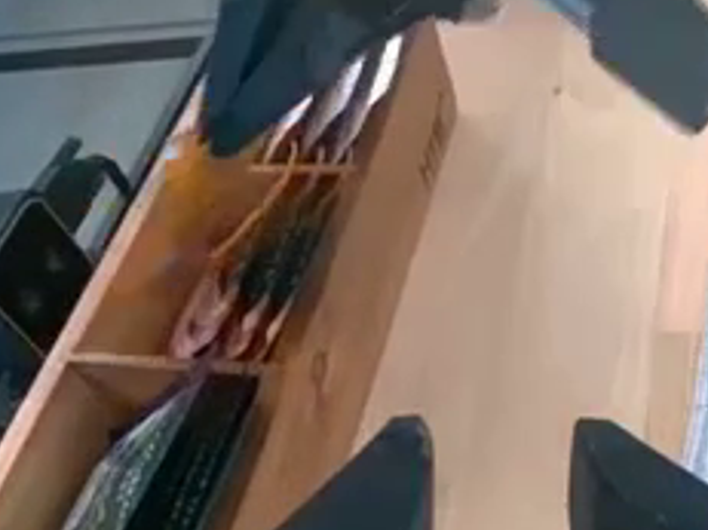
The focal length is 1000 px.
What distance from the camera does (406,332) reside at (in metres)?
0.323

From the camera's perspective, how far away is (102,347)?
294 mm

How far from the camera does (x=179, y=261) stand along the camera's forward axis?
0.323 meters

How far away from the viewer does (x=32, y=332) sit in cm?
33.1

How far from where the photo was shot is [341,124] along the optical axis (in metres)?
0.314

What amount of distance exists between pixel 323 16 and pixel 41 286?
15.9 centimetres

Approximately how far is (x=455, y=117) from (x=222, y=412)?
0.592 feet

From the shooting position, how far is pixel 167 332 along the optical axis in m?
0.308

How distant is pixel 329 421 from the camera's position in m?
0.284

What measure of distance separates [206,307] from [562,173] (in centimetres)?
13.7

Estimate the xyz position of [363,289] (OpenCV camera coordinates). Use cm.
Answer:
(0.3, 0.8, 30.6)

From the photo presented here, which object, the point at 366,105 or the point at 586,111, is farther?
the point at 586,111

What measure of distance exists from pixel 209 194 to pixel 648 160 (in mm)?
149

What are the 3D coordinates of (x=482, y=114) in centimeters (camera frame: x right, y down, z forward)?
(5.0, -5.7, 38.5)

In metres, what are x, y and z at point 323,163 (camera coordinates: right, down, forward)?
(-0.009, -0.031, 0.310)

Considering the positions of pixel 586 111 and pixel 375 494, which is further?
pixel 586 111

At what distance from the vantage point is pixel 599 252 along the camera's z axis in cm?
32.1

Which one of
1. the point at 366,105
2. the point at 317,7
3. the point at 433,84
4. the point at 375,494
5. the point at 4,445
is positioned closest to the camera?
the point at 375,494

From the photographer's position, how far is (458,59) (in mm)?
414

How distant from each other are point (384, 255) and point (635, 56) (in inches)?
5.84

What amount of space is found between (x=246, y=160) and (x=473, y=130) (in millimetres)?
99

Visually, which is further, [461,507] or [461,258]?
[461,258]

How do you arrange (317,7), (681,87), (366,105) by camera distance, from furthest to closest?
1. (366,105)
2. (317,7)
3. (681,87)
